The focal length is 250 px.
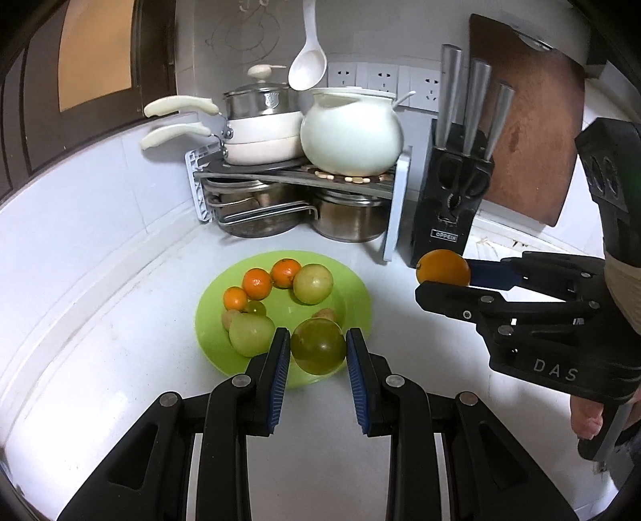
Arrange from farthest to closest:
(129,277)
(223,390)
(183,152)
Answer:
(183,152), (129,277), (223,390)

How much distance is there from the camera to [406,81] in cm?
34.7

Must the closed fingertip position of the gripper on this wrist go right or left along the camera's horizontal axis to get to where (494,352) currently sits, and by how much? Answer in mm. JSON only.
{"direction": "right", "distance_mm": 71}

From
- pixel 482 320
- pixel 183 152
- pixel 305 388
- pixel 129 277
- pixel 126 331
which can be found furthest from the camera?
pixel 183 152

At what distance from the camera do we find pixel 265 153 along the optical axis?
1.204ft

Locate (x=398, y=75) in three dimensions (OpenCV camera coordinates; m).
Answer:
(0.153, -0.378, 0.345)

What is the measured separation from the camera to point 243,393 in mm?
69

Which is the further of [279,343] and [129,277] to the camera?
[129,277]

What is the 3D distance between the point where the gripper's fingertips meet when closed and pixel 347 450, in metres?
0.141

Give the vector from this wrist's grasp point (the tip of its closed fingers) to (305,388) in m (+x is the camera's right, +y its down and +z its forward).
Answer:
(-0.014, 0.084, 0.104)

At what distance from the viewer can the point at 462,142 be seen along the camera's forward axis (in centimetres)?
23.4

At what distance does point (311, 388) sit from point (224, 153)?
1.288 feet

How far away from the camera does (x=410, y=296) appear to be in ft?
1.100

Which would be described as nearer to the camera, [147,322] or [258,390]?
[258,390]

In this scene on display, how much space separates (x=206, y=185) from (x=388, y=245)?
1.095 ft

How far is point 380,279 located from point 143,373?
35.5 centimetres

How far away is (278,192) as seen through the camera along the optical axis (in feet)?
1.329

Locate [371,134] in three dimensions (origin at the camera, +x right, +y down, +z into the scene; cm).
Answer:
(6.8, -17.7, 27.7)

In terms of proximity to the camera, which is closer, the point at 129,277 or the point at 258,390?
the point at 258,390

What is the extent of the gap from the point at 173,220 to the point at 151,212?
0.054m

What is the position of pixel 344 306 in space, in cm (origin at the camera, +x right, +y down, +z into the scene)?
(3.3, 4.3, 30.9)

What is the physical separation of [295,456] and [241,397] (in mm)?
168

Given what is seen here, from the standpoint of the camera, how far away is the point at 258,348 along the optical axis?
0.237 m

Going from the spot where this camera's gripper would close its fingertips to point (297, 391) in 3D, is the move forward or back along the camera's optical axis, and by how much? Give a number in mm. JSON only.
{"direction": "forward", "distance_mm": 101}

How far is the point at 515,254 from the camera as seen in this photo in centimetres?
42.3

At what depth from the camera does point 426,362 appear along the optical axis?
0.253 metres

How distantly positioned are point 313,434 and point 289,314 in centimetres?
15.2
